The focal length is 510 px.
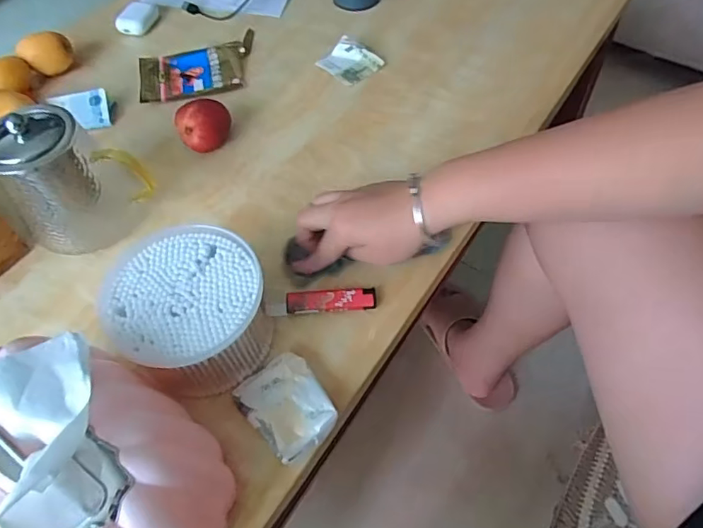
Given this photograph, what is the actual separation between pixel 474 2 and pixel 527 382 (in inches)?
22.86

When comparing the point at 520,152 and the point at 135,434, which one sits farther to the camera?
the point at 520,152

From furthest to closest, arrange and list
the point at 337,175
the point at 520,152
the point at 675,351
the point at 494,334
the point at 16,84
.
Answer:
the point at 494,334 > the point at 16,84 > the point at 337,175 > the point at 675,351 > the point at 520,152

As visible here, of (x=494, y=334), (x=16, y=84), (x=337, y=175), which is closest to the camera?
(x=337, y=175)

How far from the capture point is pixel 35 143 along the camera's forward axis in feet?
1.43

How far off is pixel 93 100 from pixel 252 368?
1.281ft

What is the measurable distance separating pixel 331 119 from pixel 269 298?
243 millimetres

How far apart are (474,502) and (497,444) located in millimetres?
95

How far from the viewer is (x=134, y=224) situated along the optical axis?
52.3 cm

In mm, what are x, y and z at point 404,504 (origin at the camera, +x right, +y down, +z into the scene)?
(82, 370, 790)

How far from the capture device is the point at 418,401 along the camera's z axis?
33.73 inches

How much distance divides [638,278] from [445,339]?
448 millimetres

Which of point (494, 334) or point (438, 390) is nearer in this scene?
point (494, 334)

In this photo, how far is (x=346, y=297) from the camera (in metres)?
0.45

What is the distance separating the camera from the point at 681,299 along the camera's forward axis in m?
0.42

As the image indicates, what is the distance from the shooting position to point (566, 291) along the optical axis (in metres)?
0.51

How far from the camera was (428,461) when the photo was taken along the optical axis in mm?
816

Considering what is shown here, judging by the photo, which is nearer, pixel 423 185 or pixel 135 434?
pixel 135 434

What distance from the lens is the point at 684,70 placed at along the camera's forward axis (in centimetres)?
117.9

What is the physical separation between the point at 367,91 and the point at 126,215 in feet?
1.02

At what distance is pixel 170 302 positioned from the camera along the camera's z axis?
389 millimetres

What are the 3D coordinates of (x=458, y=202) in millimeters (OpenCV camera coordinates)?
(82, -47, 392)

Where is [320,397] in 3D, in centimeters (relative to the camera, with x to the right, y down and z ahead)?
(-2.4, 10.4, 39.9)
